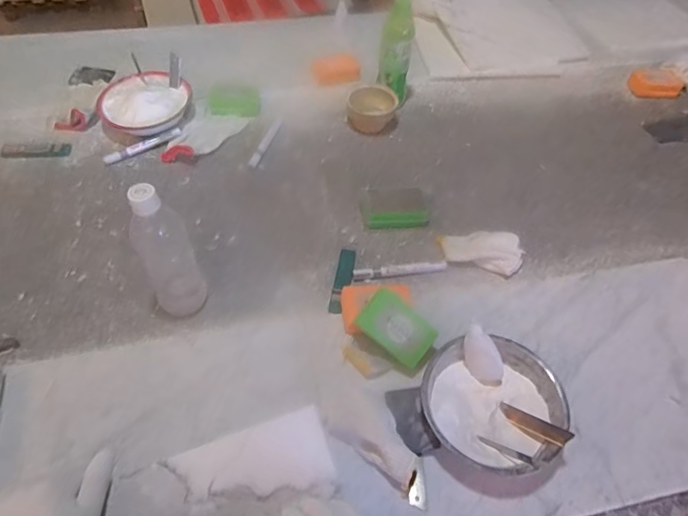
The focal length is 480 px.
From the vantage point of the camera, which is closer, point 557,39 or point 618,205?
point 618,205

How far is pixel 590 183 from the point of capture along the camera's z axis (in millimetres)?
867

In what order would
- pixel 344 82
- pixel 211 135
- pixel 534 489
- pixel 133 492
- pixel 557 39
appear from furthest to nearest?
pixel 557 39
pixel 344 82
pixel 211 135
pixel 534 489
pixel 133 492

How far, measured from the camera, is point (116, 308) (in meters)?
0.679

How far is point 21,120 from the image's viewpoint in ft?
2.964

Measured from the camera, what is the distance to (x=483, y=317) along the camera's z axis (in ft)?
2.234

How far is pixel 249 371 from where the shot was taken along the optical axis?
616mm

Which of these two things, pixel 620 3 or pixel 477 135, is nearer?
pixel 477 135

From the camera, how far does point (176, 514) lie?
47.9 centimetres

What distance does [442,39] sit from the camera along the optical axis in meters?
1.082

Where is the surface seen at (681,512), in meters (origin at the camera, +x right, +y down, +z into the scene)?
(0.382, 0.288, 0.545)

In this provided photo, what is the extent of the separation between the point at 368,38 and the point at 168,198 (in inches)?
23.86

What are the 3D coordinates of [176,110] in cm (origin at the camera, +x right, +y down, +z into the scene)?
(-30.8, -27.1, 88.6)

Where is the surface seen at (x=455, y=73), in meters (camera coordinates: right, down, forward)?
(0.244, -0.404, 1.054)

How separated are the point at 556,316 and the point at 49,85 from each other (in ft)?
3.291

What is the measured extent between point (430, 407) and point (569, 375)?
8.13 inches

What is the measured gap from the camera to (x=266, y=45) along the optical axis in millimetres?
1086

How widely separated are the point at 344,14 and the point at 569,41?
0.524 m

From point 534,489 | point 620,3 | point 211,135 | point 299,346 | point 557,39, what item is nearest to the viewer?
point 534,489

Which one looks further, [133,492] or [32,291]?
[32,291]

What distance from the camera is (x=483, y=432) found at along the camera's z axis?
0.556 m

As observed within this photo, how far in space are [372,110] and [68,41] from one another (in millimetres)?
666

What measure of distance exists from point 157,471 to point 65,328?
0.908 ft
